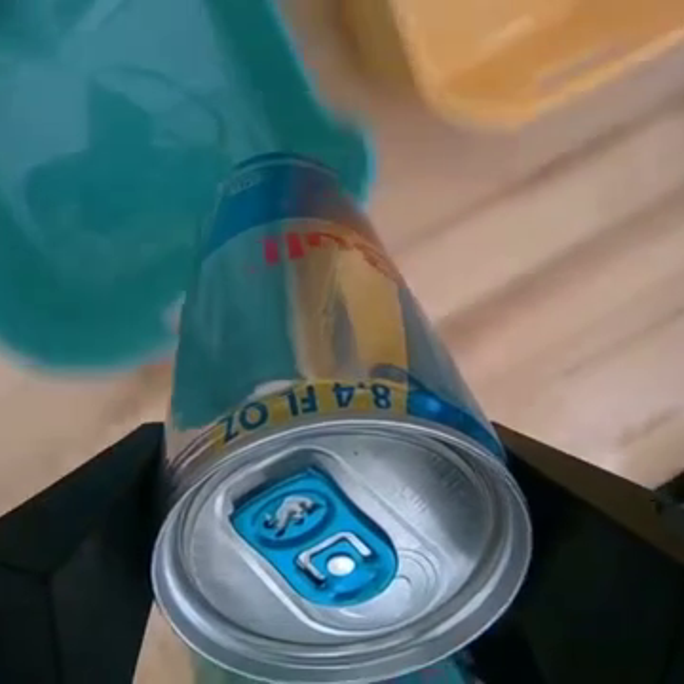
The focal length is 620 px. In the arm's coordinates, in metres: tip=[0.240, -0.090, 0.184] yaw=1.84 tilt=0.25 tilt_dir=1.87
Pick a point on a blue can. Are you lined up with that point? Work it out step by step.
Blue can: pixel (318, 411)
Where the gripper would land: (324, 455)
Gap right in the picture ~ -0.010 m
Gap up in the picture ~ 0.023 m
Picture right, in the arm's axes = (cos(yaw), sin(yaw)) = (cos(1.84), sin(1.84)) = (-0.266, 0.964)
Picture up, in the arm's axes = (-sin(yaw), cos(yaw)) = (-0.964, -0.266)
Move = gap right * picture right + gap up * picture up = -0.010 * (-0.266, 0.964) + 0.023 * (-0.964, -0.266) = (-0.020, -0.016) m
Target = tip + move = (0.240, -0.090) + (-0.020, -0.016) = (0.220, -0.106) m
Length of the move = sqrt((-0.020)**2 + (-0.016)**2) = 0.026 m
Lined up (within 0.02 m)? 0.026 >= 0.02, so no
